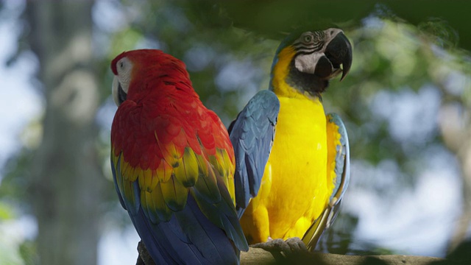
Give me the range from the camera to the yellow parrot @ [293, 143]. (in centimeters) 141.0 centimeters
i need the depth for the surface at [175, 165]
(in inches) 45.3 inches
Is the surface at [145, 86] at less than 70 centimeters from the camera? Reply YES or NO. NO
